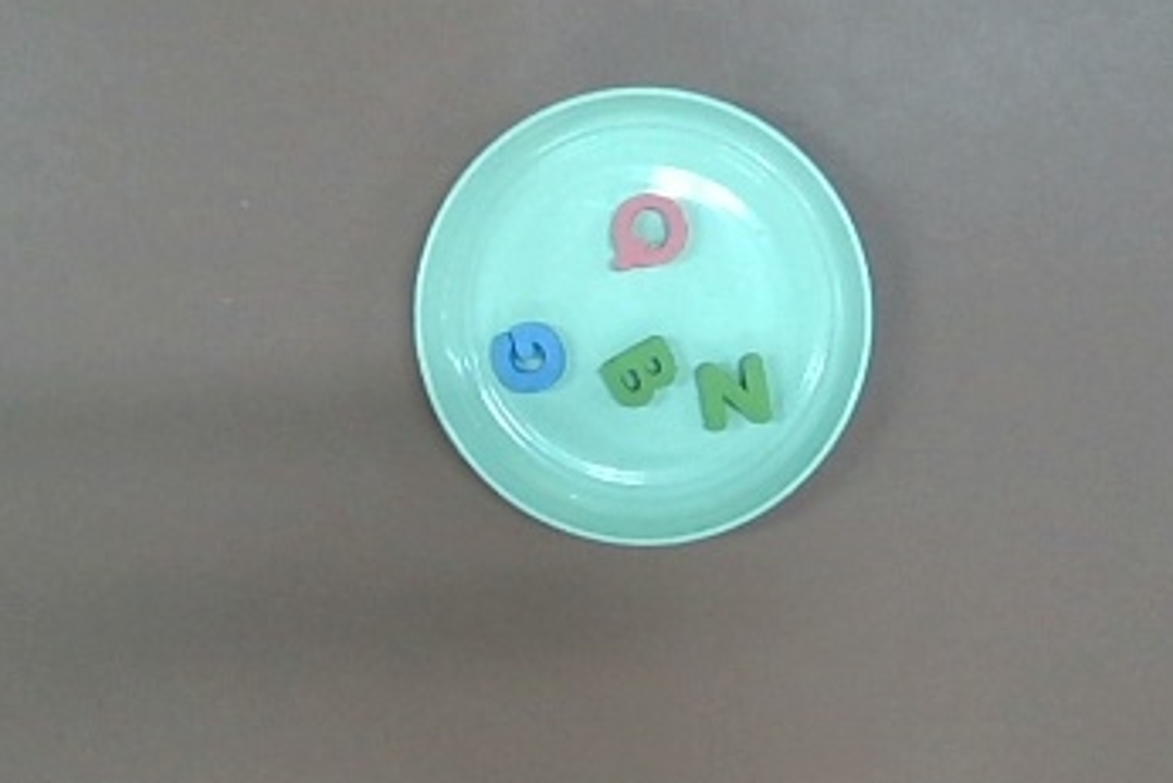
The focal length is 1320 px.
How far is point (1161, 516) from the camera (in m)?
0.603
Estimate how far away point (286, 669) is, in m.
0.632
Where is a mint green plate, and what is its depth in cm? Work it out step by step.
Location: (642, 320)
Endpoints: (642, 89), (642, 544)
Size in pixels = 544 - 89 = 455 px
Real size ~ 19.8 cm
Distance = focal length * real size / size in pixels = 1320 * 19.8 / 455 = 57.4 cm
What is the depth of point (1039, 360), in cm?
59.0
